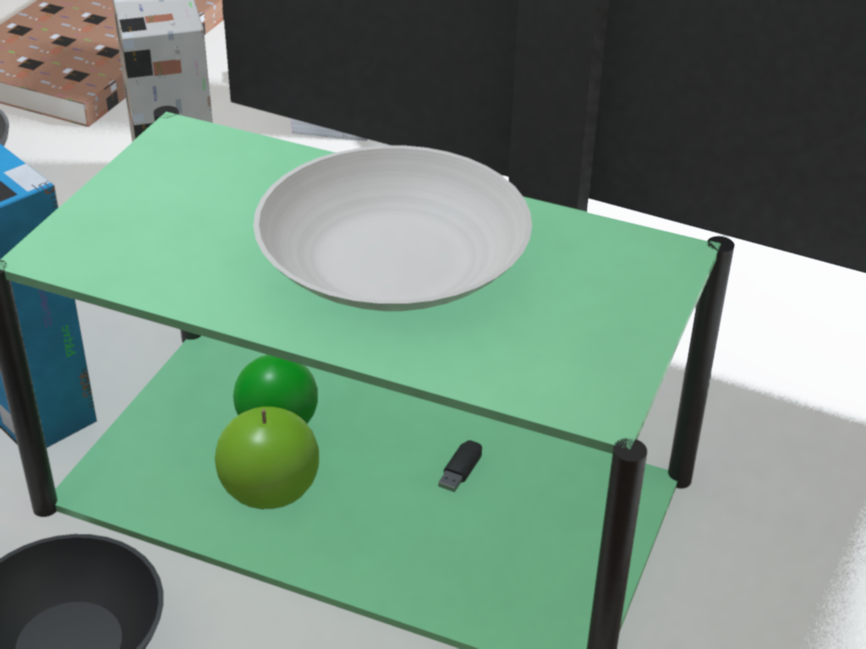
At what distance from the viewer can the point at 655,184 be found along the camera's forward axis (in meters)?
1.010

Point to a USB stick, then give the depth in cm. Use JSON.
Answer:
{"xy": [461, 465], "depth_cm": 92.1}

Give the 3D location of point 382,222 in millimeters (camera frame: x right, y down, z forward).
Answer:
(-29, -59, 821)

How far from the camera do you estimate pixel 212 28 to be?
56.36 inches

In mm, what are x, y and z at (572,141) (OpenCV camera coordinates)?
(98, -129, 989)

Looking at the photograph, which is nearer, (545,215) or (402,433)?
(545,215)

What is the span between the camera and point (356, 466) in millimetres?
933

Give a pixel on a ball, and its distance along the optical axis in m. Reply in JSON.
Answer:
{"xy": [276, 387], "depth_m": 0.917}

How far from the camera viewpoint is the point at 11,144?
1.252 meters

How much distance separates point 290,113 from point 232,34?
7.6 centimetres

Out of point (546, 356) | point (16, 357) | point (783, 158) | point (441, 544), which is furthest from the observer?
point (783, 158)

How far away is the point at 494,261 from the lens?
777mm

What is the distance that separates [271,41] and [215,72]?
28.4 cm

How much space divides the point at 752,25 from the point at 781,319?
25.8 cm

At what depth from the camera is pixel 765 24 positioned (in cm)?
90.4

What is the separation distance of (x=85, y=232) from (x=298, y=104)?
338 mm

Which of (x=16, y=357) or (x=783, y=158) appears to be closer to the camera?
(x=16, y=357)

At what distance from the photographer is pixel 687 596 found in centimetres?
85.9

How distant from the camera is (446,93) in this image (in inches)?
41.18
